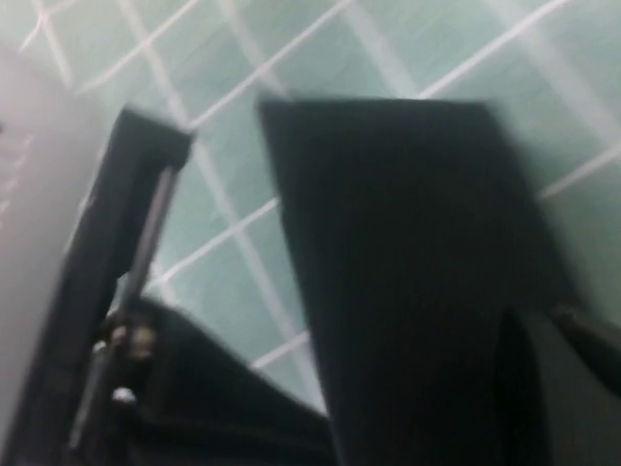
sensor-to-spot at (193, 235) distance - 0.24 meters
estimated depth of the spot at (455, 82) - 0.22 meters
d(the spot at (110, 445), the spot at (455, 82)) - 0.16 meters
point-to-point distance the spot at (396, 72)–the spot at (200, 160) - 0.09 meters
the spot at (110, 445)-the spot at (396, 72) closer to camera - The spot at (110, 445)
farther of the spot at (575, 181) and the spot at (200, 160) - The spot at (200, 160)
